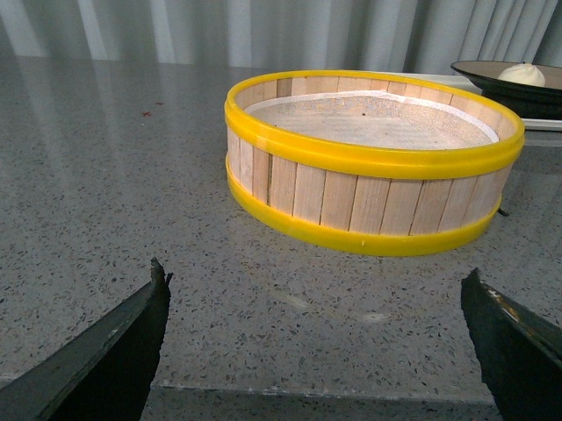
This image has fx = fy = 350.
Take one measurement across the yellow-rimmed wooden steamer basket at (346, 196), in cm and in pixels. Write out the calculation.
Physical size ≈ 18.2 cm
Opposite edges: (228, 144), (505, 181)
Size in the image = √((505 − 228)² + (181 − 144)²) = 279 px
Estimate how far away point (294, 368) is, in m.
0.15
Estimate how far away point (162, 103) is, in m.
0.47
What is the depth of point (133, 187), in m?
0.27
